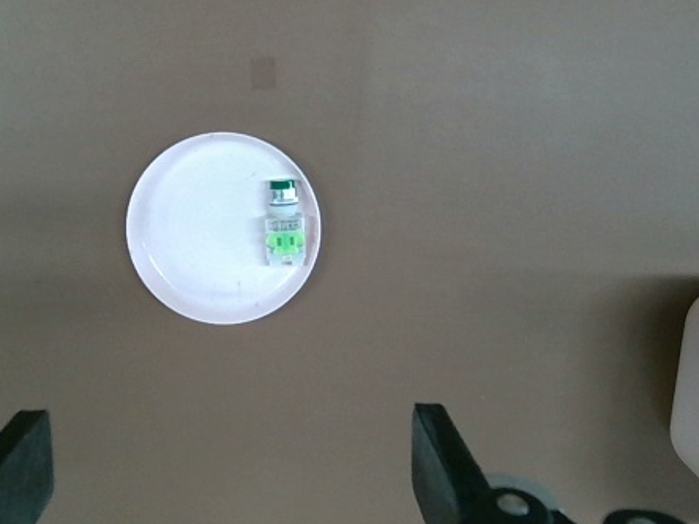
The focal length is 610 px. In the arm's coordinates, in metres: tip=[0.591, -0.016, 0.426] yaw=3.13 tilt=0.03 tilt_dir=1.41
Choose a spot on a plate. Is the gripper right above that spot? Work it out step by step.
Plate: pixel (201, 196)
Spot straight below the gripper: (266, 201)
Error right in the image ≈ -0.063 m
Error up in the image ≈ 0.006 m
Image right, in the arm's axes = (cos(yaw), sin(yaw)) = (cos(3.13), sin(3.13)) = (-1.000, 0.012)
Image up, in the arm's axes = (-sin(yaw), cos(yaw)) = (-0.012, -1.000)
Move = error right × image right + error up × image up = -0.063 × (-1.000, 0.012) + 0.006 × (-0.012, -1.000) = (0.063, -0.007) m
New position = tip + move = (0.591, -0.016) + (0.063, -0.007) = (0.654, -0.023) m
Length of the move = √(0.063² + (-0.007)²) = 0.063 m
Lined up (within 0.02 m)? 0.063 ≥ 0.02, so no
